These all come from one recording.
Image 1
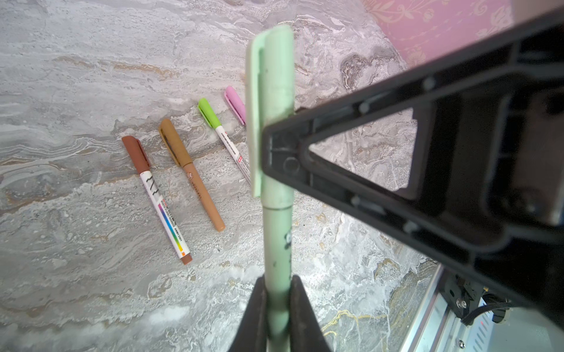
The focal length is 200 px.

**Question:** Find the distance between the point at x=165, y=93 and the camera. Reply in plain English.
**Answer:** About 25.2 centimetres from the camera.

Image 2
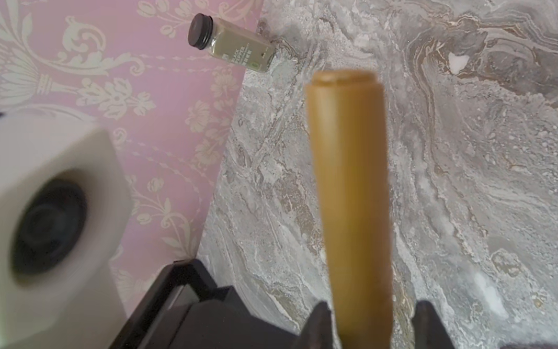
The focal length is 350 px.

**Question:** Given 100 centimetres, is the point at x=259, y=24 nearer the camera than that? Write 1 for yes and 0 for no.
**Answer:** 1

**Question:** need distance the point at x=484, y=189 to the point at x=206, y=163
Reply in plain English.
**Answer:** The distance is about 51.8 centimetres.

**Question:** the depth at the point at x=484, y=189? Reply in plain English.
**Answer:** It's roughly 25.2 centimetres from the lens.

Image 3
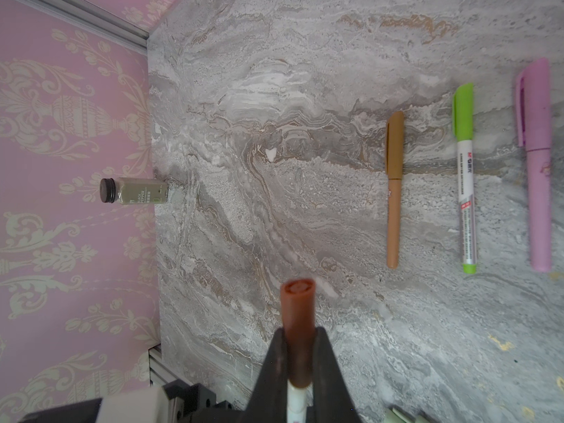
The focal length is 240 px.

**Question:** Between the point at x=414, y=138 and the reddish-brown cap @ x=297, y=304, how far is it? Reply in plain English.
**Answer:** approx 19.7 centimetres

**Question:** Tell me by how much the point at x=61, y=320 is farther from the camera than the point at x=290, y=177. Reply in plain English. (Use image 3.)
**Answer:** I'd say 21.1 centimetres.

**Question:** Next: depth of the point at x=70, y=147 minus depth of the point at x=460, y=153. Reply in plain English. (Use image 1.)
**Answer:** My estimate is 14.1 centimetres.

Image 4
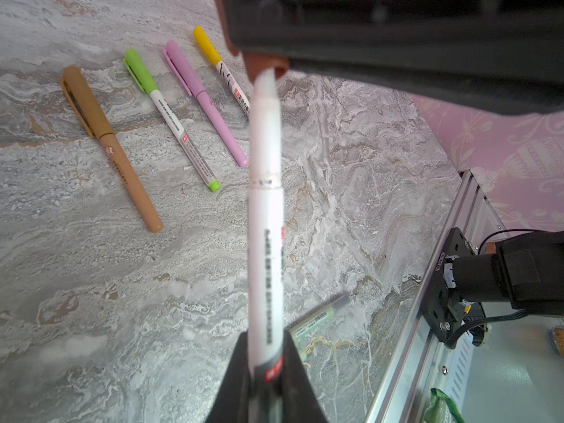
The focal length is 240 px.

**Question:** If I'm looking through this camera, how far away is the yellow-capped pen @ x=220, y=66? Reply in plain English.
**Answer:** I'd say 25.4 centimetres.

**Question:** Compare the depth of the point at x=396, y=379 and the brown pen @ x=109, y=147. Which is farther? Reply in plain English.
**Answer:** The point at x=396, y=379 is more distant.

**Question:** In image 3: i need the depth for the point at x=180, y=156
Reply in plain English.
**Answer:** That's 49.1 centimetres.

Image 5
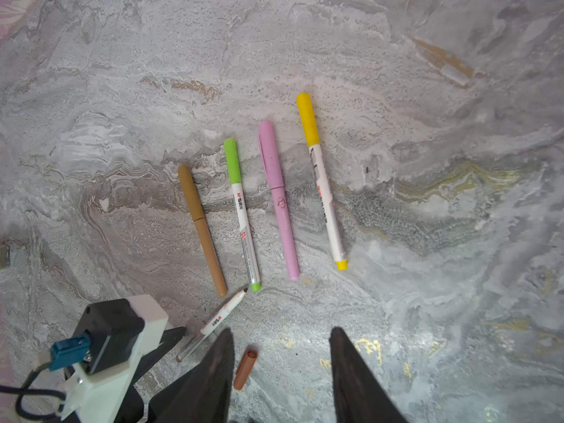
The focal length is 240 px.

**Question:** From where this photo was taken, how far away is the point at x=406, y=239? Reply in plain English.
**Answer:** Close to 18.6 centimetres.

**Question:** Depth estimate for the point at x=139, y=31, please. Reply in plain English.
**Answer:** I'd say 28.1 centimetres.

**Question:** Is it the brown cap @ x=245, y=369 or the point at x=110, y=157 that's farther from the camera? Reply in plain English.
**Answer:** The point at x=110, y=157.

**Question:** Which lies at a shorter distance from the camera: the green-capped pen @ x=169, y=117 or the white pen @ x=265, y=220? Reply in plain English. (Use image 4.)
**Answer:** The closer one is the white pen.

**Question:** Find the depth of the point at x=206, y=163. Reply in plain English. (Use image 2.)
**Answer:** Looks like 68.6 centimetres.

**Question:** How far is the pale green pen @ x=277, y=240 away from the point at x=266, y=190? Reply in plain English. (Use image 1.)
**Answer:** approx 1.9 centimetres

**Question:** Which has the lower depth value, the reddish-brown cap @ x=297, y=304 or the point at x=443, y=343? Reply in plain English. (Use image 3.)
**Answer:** The closer one is the reddish-brown cap @ x=297, y=304.

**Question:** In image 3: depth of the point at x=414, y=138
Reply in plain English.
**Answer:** Around 21.0 centimetres.

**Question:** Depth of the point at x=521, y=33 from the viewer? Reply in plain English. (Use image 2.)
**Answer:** 22.9 centimetres, roughly.

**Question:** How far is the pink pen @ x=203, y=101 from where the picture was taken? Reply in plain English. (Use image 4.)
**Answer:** Estimated at 23.3 centimetres.

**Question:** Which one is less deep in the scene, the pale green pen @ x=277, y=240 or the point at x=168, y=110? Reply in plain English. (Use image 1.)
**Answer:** The pale green pen @ x=277, y=240 sits closer.

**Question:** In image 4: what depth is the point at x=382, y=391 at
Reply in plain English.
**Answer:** 27.0 centimetres, roughly.

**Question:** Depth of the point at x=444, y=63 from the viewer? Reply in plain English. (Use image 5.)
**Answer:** The point at x=444, y=63 sits about 16.8 centimetres away.

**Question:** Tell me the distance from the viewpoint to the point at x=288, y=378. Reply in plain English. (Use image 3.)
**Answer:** Approximately 8.6 centimetres.

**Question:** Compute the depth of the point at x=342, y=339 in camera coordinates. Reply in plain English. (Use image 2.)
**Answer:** The camera is 7.7 centimetres from the point at x=342, y=339.

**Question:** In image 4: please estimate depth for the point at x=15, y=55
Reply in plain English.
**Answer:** That's 16.4 centimetres.

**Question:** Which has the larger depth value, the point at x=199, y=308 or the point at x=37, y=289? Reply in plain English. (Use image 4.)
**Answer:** The point at x=199, y=308 is deeper.

